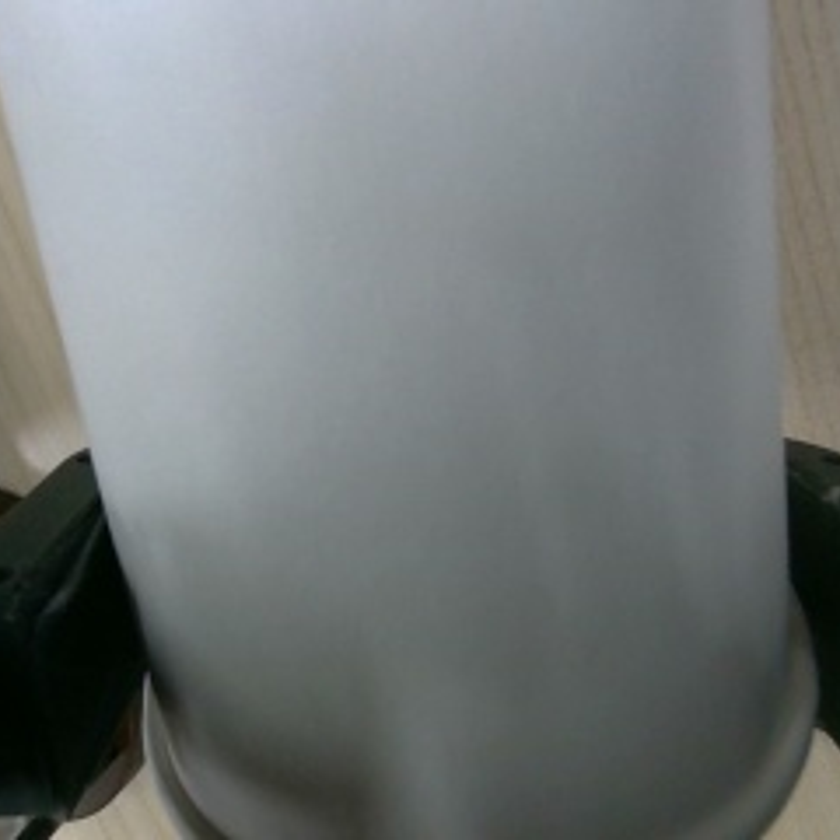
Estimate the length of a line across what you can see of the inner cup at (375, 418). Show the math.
True span ≈ 5.3 cm
Endpoints: (89, 438), (777, 392)
Span in pixels = √((777 - 89)² + (438 - 392)²) = 690 px
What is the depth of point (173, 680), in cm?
6.2
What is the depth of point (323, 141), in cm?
4.3
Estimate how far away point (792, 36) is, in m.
0.114
